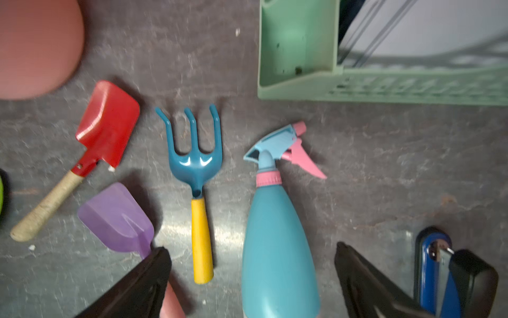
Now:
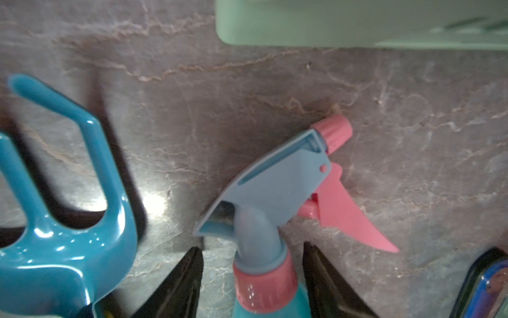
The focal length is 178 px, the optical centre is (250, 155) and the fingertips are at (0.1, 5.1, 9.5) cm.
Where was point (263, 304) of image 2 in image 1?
[264, 184]
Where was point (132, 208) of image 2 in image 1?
[222, 151]
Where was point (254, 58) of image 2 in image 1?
[269, 103]
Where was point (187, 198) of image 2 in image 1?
[240, 151]
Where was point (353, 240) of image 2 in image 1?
[317, 191]
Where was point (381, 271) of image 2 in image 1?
[340, 219]
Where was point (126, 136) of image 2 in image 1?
[225, 125]
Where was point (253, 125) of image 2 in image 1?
[267, 125]
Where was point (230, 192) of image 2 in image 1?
[257, 144]
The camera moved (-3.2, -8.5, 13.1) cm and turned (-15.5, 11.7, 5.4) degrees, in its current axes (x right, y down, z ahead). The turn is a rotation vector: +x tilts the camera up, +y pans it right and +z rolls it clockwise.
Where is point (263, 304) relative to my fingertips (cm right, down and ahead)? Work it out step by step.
In image 1: (264, 184)
Lens distortion: small
Without the rotation = (264, 184) rotated by (15.5, -11.7, -5.4) degrees = (228, 136)
Parallax in y = 136 - 304 = -168 px
Pixels from centre = 136 - 155 = -19 px
Depth = (focal length * move down - pixels from centre * move ahead) / parallax = (178 * (-8.5) - (-19) * 13.1) / (-168) = (-1513 - (-248.9)) / (-168) = -1264.1 / (-168) = 7.5 cm
Right of the camera: about 0.5 cm
Down from the camera: about 5.9 cm
Offset = (right, down, depth) - fingertips = (0.5, 5.9, 7.5) - (0.1, 5.1, 9.5) = (0.4, 0.8, -2.0) cm
Between the fingers? yes
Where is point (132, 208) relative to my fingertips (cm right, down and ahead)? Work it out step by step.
In image 1: (222, 151)
Lens distortion: small
Without the rotation = (222, 151) rotated by (15.5, -11.7, -5.4) degrees = (178, 104)
Parallax in y = 104 - 208 = -104 px
Pixels from centre = 104 - 155 = -51 px
Depth = (focal length * move down - pixels from centre * move ahead) / parallax = (178 * (-8.5) - (-51) * 13.1) / (-104) = (-1513 - (-668.1)) / (-104) = -844.9 / (-104) = 8.1 cm
Right of the camera: about -5.4 cm
Down from the camera: about 2.2 cm
Offset = (right, down, depth) - fingertips = (-5.4, 2.2, 8.1) - (0.1, 5.1, 9.5) = (-5.5, -2.9, -1.4) cm
Between the fingers? no
